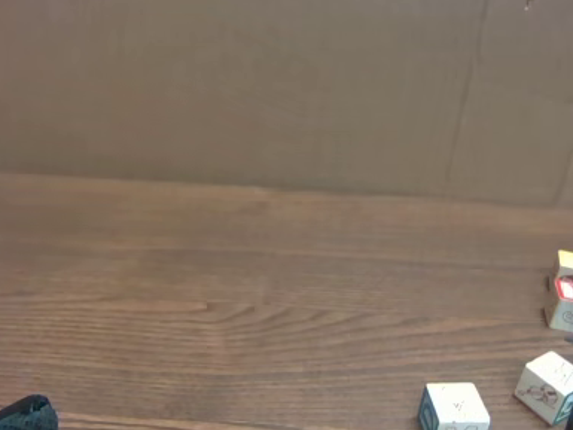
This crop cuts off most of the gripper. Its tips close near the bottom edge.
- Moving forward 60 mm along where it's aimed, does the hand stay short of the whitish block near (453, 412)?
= yes
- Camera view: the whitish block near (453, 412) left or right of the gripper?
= right
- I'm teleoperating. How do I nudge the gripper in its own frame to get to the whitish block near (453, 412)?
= right: 87 mm / down: 132 mm / forward: 137 mm
